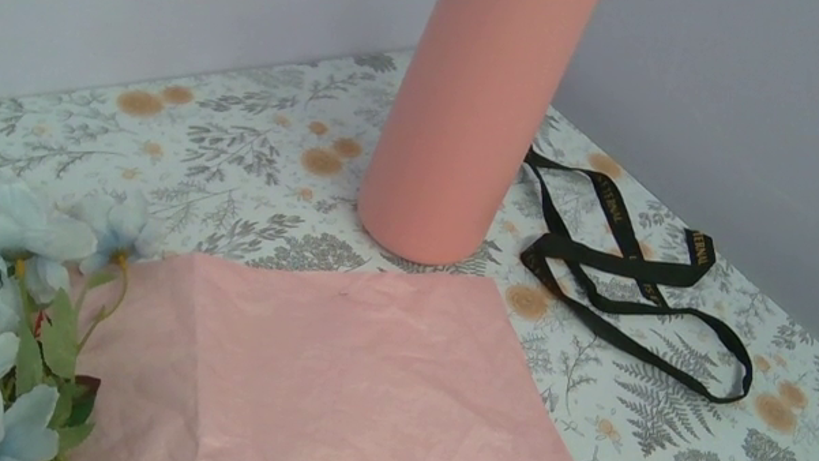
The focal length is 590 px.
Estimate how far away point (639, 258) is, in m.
0.613
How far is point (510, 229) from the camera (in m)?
0.596
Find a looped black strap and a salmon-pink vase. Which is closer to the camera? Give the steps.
Looped black strap: pixel (555, 246), depth ≈ 58.0 cm
Salmon-pink vase: pixel (499, 40), depth ≈ 37.5 cm
Comparison: 37.5 < 58.0
Closer to the camera: salmon-pink vase
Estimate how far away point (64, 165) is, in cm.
48.7
